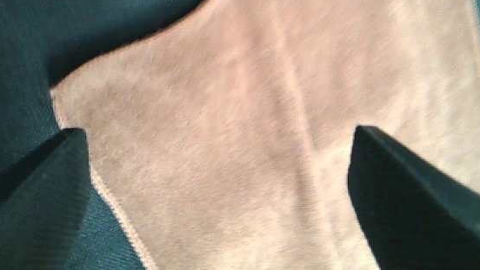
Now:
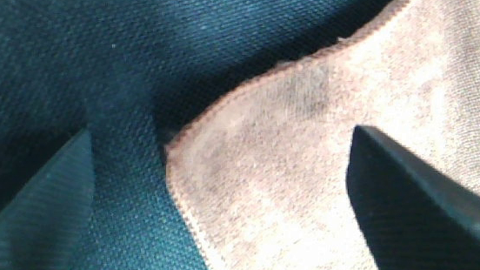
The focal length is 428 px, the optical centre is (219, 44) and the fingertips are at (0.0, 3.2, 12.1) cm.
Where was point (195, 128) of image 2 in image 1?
[71, 82]
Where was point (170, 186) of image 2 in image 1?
[58, 120]
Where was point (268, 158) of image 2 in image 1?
[125, 106]
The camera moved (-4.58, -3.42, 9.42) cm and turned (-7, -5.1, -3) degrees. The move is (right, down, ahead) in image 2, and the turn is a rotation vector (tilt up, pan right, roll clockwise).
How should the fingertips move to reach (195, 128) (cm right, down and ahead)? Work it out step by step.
Same point in image 1: (71, 82)
Lens distortion: small
With the camera's turn undone = (71, 82) rotated by (7, 5.1, 3) degrees = (112, 23)
Shift in y = 23 - 128 = -105 px
Pixels from centre = 23 - 44 = -21 px
Depth = (focal length · move down - pixels from centre · move ahead) / shift = (428 · (-3.42) - (-21) · 9.42) / (-105) = (-1463.76 - (-197.82)) / (-105) = -1265.94 / (-105) = 12.1 cm
Right of the camera = (x - centre x) · depth / focal length = (195 - 219) · 12.1 / 428 = -0.7 cm
Down from the camera = (y - centre y) · depth / focal length = (128 - 44) · 12.1 / 428 = 2.4 cm
From the fingertips = (right, down, depth) - fingertips = (-0.7, 2.4, 12.1) - (0.0, 3.2, 12.1) = (-0.7, -0.8, 0.0) cm
Would the fingertips close on that exact spot? yes
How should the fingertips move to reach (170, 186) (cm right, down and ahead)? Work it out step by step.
Same point in image 1: (58, 120)
Lens distortion: small
With the camera's turn undone = (58, 120) rotated by (7, 5.1, 3) degrees = (100, 58)
Shift in y = 58 - 186 = -128 px
Pixels from centre = 58 - 44 = 14 px
Depth = (focal length · move down - pixels from centre · move ahead) / shift = (428 · (-3.42) - 14 · 9.42) / (-128) = (-1463.76 - 131.88) / (-128) = -1595.64 / (-128) = 12.5 cm
Right of the camera = (x - centre x) · depth / focal length = (170 - 219) · 12.5 / 428 = -1.4 cm
Down from the camera = (y - centre y) · depth / focal length = (186 - 44) · 12.5 / 428 = 4.1 cm
From the fingertips = (right, down, depth) - fingertips = (-1.4, 4.1, 12.5) - (0.0, 3.2, 12.1) = (-1.4, 0.9, 0.4) cm
Would the fingertips close on that exact spot? maybe
